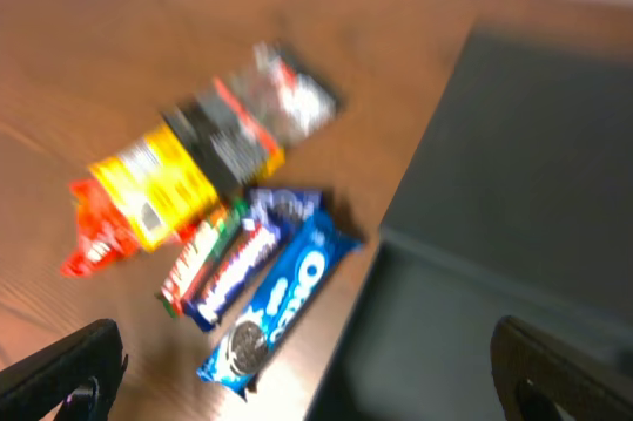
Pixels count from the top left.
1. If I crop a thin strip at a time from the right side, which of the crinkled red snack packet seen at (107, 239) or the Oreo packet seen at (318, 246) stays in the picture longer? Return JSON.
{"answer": "the crinkled red snack packet"}
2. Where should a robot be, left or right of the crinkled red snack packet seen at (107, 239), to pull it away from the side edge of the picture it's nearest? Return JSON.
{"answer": "right"}
